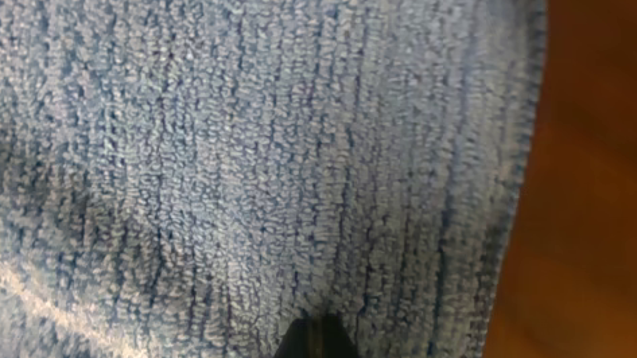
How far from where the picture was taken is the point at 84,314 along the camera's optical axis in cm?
9.7

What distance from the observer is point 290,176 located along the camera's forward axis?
0.09m

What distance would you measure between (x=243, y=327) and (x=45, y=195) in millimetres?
53

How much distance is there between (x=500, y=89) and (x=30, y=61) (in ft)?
0.32

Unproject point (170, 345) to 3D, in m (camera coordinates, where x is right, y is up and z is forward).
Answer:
(-0.034, -0.038, 0.097)

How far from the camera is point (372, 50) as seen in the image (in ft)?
0.29

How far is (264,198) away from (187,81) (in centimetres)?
2.9

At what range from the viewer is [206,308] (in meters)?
0.10

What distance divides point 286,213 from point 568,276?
6.4 cm

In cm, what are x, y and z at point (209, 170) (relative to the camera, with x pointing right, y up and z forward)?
(-2.3, 0.2, 9.4)

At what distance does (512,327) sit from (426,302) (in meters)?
0.02

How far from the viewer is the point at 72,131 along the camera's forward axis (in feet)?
0.31

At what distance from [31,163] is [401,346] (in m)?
0.09

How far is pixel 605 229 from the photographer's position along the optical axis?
96 millimetres

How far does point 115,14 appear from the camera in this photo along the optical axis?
0.292 feet

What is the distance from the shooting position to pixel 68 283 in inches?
3.79

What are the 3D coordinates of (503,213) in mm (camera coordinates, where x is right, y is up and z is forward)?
(40, -7, 94)

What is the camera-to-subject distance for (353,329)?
9.7 cm
